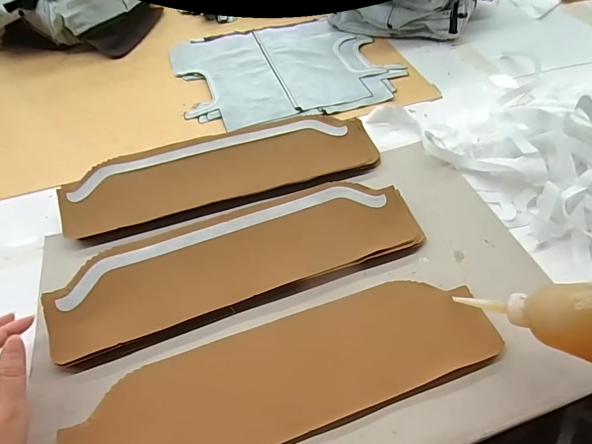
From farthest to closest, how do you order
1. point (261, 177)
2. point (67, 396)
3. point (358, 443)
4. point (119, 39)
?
point (119, 39) > point (261, 177) > point (67, 396) > point (358, 443)

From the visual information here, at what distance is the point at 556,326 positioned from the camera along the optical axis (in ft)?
0.972

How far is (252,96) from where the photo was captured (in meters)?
0.624

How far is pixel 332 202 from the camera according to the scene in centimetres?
45.5

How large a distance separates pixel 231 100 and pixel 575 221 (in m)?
0.525

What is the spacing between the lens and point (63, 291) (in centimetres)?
38.4

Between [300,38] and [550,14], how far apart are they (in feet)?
1.808

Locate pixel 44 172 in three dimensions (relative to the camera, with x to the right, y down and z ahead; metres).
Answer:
(-0.378, -0.075, 0.545)

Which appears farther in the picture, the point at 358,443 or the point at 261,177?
the point at 261,177

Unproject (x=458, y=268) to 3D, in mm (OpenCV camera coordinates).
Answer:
(190, 54, 424)

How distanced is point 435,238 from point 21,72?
81.3cm

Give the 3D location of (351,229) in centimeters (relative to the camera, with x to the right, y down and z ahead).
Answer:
(6.7, 1.0, 44.3)

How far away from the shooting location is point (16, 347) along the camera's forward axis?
31.1 centimetres

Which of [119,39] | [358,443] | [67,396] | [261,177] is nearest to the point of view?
[358,443]

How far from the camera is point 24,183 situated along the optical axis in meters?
0.531

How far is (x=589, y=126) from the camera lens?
1.529 feet

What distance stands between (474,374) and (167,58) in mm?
726

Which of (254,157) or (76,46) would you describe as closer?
(254,157)

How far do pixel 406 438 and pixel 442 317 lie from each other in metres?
0.126

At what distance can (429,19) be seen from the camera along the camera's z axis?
703 millimetres

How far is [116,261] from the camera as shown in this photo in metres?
0.407

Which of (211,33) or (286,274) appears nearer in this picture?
(286,274)

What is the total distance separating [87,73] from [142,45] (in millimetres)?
129
